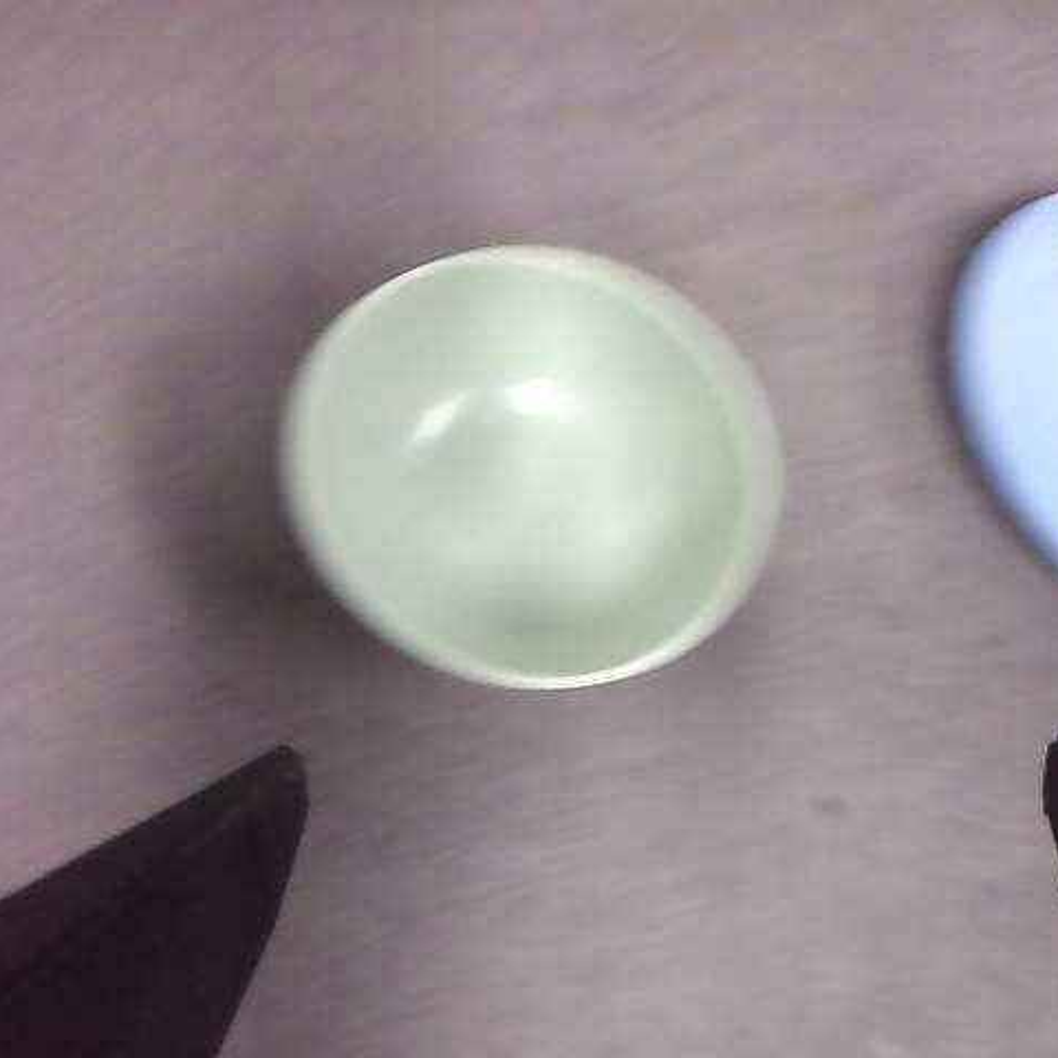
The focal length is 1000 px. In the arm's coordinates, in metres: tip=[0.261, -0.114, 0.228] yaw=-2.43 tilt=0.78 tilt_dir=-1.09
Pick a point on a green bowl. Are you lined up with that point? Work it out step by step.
Green bowl: pixel (534, 463)
Spot straight below the gripper: (544, 881)
Gap right in the picture ≈ -0.010 m
Gap up in the picture ≈ 0.138 m
Picture right, in the arm's axes = (cos(yaw), sin(yaw)) = (cos(-2.43), sin(-2.43)) = (-0.757, -0.653)
Picture up, in the arm's axes = (-sin(yaw), cos(yaw)) = (0.653, -0.757)
Move = gap right × picture right + gap up × picture up = -0.010 × (-0.757, -0.653) + 0.138 × (0.653, -0.757) = (0.098, -0.098) m
Goal = tip + move = (0.261, -0.114) + (0.098, -0.098) = (0.359, -0.212) m
Length of the move = √(0.098² + (-0.098)²) = 0.139 m
Lined up (within 0.02 m)? 0.139 ≥ 0.02, so no
